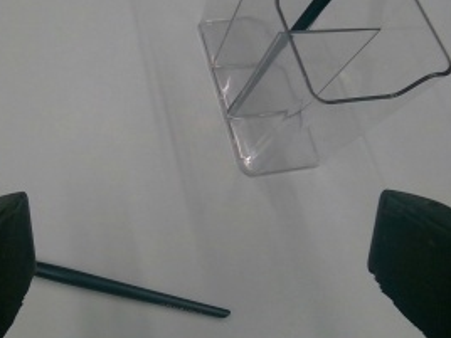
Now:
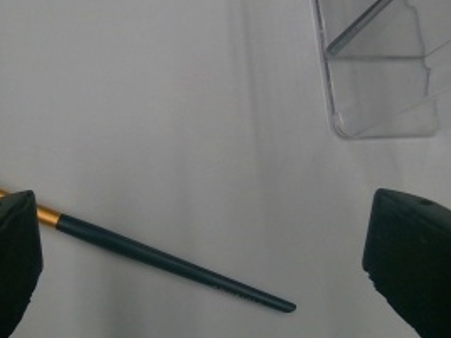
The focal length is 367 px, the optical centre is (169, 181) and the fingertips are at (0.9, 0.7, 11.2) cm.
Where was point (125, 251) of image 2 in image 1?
[86, 285]
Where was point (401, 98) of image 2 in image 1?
[287, 141]
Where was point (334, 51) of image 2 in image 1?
[232, 112]
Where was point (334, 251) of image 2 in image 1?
[255, 265]
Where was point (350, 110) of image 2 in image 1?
[251, 153]
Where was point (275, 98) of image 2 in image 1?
[193, 151]
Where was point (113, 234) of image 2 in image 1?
[75, 271]
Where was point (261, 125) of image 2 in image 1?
[185, 172]
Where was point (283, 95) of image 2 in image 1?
[199, 148]
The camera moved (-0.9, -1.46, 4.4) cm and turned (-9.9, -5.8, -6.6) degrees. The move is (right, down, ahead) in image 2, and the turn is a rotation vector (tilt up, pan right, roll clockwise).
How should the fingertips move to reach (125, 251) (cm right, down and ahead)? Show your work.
Match in image 1: (86, 285)
Lens distortion: small
Without the rotation = (86, 285) rotated by (9.9, 5.8, 6.6) degrees = (119, 210)
Disparity in y = 210 − 251 = -41 px
Pixels from centre = 210 − 181 = 29 px
Depth = (focal length × move down − pixels from centre × move ahead) ÷ disparity = (367 × (-1.46) − 29 × 4.4) ÷ (-41) = (-535.82 − 127.6) ÷ (-41) = -663.42 ÷ (-41) = 16.2 cm
Right of the camera = (x − centre x) × depth ÷ focal length = (125 − 169) × 16.2 ÷ 367 = -1.9 cm
Down from the camera = (y − centre y) × depth ÷ focal length = (251 − 181) × 16.2 ÷ 367 = 3.1 cm
From the fingertips = (right, down, depth) − fingertips = (-1.9, 3.1, 16.2) − (0.9, 0.7, 11.2) = (-2.8, 2.4, 5.0) cm
Between the fingers? no
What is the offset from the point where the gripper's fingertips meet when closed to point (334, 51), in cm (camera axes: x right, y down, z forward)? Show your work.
Match in image 1: (232, 112)
Lens distortion: small
Without the rotation = (232, 112) rotated by (9.9, 5.8, 6.6) degrees = (287, 52)
Disparity in x = 287 − 334 = -47 px
Pixels from centre = 287 − 169 = 118 px
Depth = (focal length × move right − pixels from centre × move ahead) ÷ disparity = (367 × (-0.9) − 118 × 4.4) ÷ (-47) = (-330.3 − 519.2) ÷ (-47) = -849.5 ÷ (-47) = 18.1 cm
Right of the camera = (x − centre x) × depth ÷ focal length = (334 − 169) × 18.1 ÷ 367 = 8.1 cm
Down from the camera = (y − centre y) × depth ÷ focal length = (51 − 181) × 18.1 ÷ 367 = -6.4 cm
From the fingertips = (right, down, depth) − fingertips = (8.1, -6.4, 18.1) − (0.9, 0.7, 11.2) = (7.2, -7.1, 6.9) cm
Between the fingers? no
